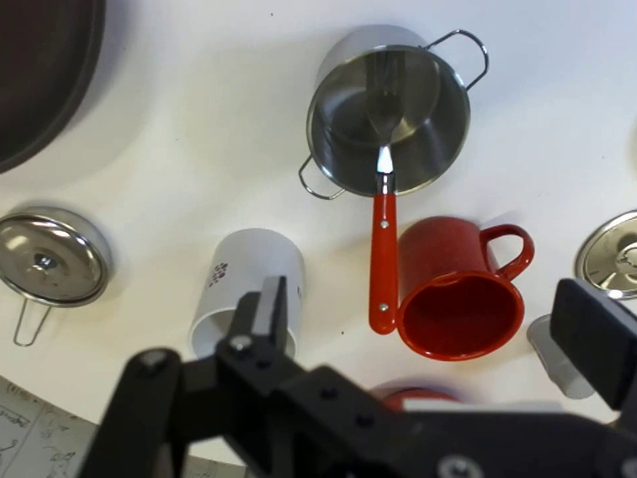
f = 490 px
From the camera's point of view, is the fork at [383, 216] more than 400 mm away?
nope
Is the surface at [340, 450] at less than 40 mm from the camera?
nope
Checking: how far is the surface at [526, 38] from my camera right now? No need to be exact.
317 mm
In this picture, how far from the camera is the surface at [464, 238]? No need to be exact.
368 mm
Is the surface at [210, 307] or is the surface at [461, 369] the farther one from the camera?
the surface at [461, 369]
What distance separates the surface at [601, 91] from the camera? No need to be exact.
335 mm
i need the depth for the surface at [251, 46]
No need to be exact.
326 mm
